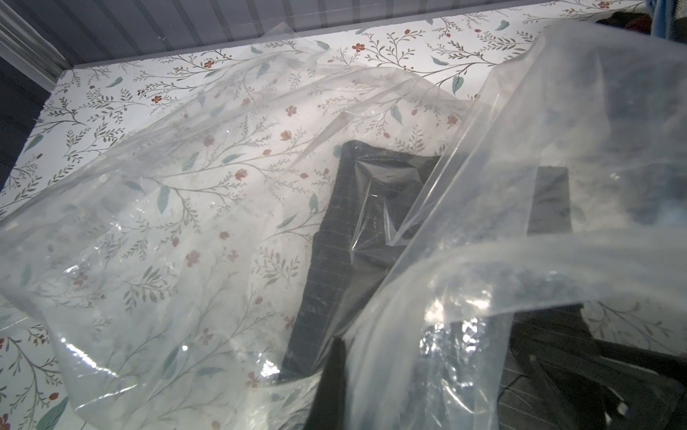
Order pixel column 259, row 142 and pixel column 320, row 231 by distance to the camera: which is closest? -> pixel column 320, row 231
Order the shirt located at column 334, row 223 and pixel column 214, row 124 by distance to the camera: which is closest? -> the shirt located at column 334, row 223
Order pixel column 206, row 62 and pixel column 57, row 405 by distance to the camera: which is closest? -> pixel column 57, row 405
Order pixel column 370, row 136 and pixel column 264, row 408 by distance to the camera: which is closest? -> pixel column 264, row 408
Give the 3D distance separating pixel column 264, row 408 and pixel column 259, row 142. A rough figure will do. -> approx. 11 in
